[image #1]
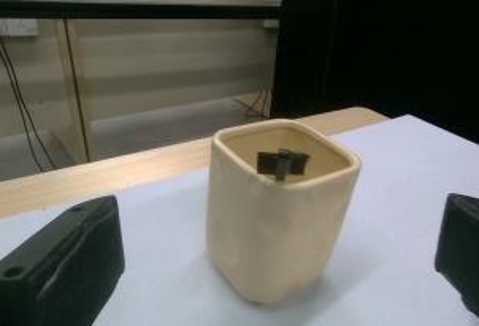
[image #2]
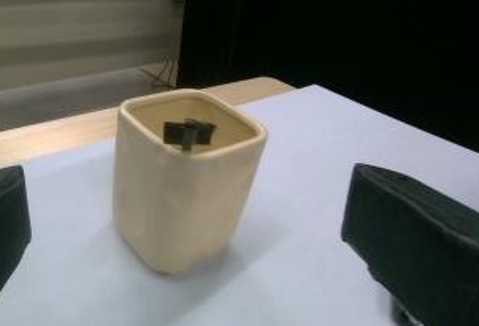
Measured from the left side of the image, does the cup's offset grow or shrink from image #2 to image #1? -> grow
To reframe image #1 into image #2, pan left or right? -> right
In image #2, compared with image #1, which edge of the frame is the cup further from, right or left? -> right
